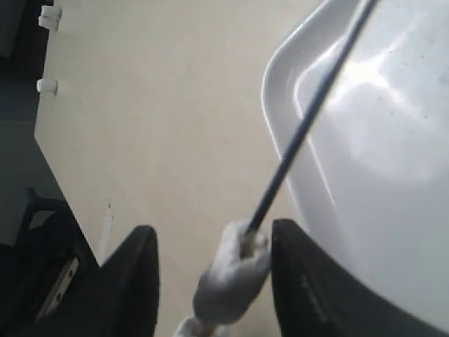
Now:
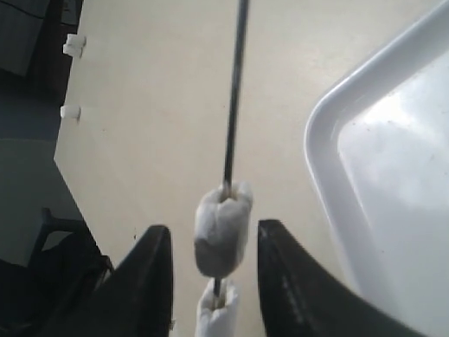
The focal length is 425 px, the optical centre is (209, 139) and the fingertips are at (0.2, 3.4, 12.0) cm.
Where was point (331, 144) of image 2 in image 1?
[287, 93]
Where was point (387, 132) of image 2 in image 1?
[338, 77]
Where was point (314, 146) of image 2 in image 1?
[271, 99]
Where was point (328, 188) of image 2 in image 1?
[284, 140]
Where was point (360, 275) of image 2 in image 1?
[312, 221]
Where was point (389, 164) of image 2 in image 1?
[340, 108]
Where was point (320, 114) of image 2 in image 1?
[276, 64]
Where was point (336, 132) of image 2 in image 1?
[291, 81]
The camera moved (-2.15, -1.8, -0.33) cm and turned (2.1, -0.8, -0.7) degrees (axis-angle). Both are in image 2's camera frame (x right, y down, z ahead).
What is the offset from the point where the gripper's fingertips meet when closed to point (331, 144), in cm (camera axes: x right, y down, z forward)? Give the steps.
Match in image 1: (287, 93)
Lens distortion: small
Without the rotation = (287, 93) rotated by (-2.1, 0.8, 0.7) degrees = (293, 110)
Parallax in x = 293 − 331 = -38 px
Pixels from centre = 293 − 209 = 84 px
Depth = (focal length × move right − pixels from centre × move ahead) ÷ parallax = (425 × (-2.15) − 84 × (-0.33)) ÷ (-38) = (-913.75 − (-27.72)) ÷ (-38) = -886.03 ÷ (-38) = 23.3 cm
Right of the camera = (x − centre x) × depth ÷ focal length = (331 − 209) × 23.3 ÷ 425 = 6.7 cm
Down from the camera = (y − centre y) × depth ÷ focal length = (144 − 139) × 23.3 ÷ 425 = 0.3 cm
From the fingertips = (right, down, depth) − fingertips = (6.7, 0.3, 23.3) − (0.2, 3.4, 12.0) = (6.5, -3.1, 11.3) cm
Between the fingers? no
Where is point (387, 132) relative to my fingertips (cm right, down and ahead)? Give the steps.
Match in image 1: (338, 77)
Lens distortion: small
Without the rotation = (338, 77) rotated by (-2.1, 0.8, 0.7) degrees = (345, 94)
Parallax in x = 345 − 387 = -42 px
Pixels from centre = 345 − 209 = 136 px
Depth = (focal length × move right − pixels from centre × move ahead) ÷ parallax = (425 × (-2.15) − 136 × (-0.33)) ÷ (-42) = (-913.75 − (-44.88)) ÷ (-42) = -868.87 ÷ (-42) = 20.7 cm
Right of the camera ≈ 8.5 cm
Down from the camera ≈ -0.3 cm
From the fingertips = (right, down, depth) − fingertips = (8.5, -0.3, 20.7) − (0.2, 3.4, 12.0) = (8.3, -3.7, 8.7) cm
Between the fingers? no
